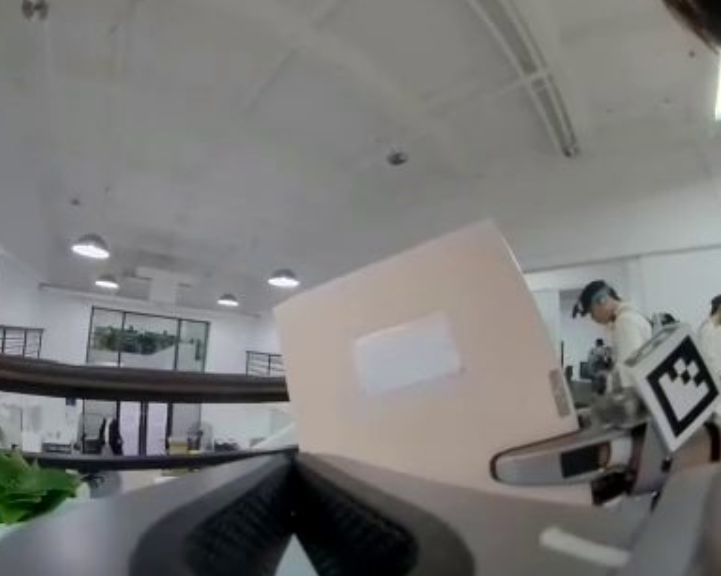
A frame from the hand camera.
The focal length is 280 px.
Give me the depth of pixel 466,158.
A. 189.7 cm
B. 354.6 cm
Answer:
B
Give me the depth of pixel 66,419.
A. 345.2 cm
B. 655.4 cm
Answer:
A
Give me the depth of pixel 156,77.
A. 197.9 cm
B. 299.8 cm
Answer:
A
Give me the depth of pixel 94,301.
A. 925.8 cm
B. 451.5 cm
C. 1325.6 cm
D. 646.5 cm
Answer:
B
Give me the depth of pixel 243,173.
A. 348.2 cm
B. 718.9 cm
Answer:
A
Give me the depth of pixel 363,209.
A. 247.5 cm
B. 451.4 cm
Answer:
B
